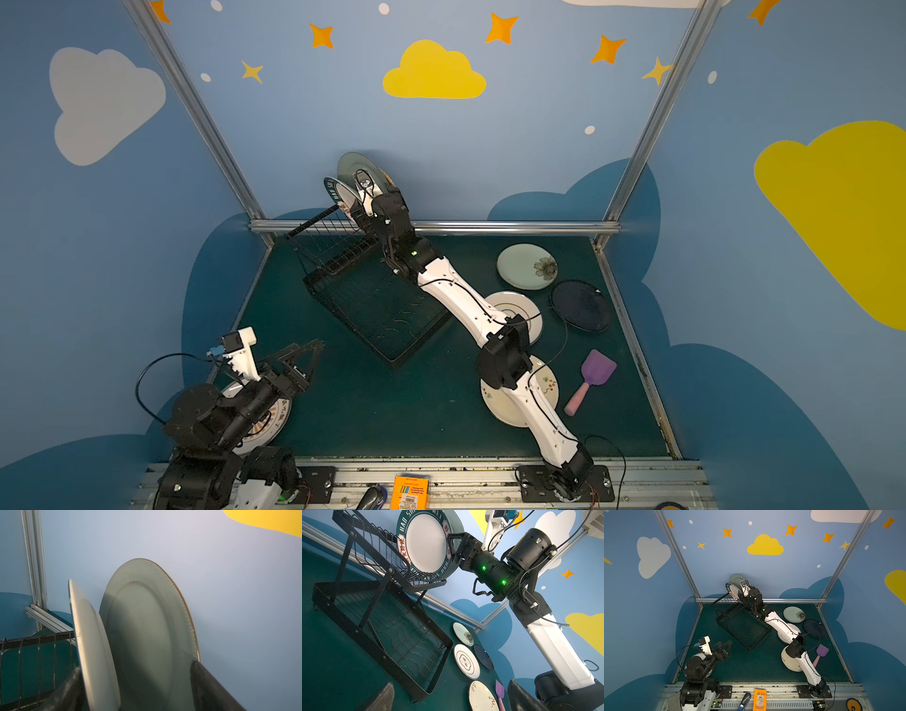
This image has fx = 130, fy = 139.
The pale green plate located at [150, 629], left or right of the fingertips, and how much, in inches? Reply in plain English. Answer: 0.7 inches to the right to line up with the pale green plate located at [150, 629].
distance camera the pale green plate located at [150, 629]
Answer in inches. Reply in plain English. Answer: The depth is 6.1 inches.
